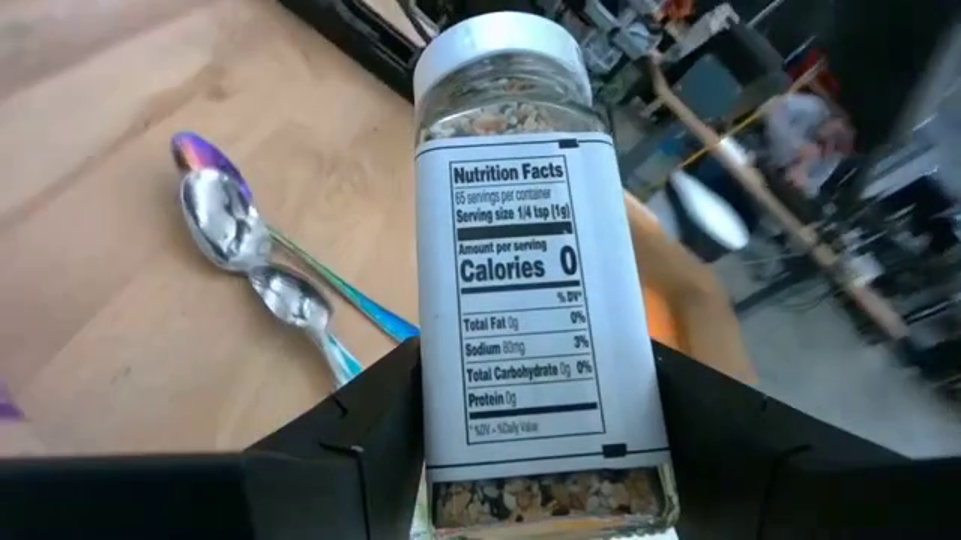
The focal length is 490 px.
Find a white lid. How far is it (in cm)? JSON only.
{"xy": [491, 35], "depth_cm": 10.8}
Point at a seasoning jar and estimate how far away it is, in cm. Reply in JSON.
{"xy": [548, 455], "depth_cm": 7.8}
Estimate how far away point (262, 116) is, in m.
0.333
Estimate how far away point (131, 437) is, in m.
0.186
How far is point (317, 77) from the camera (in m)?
0.398
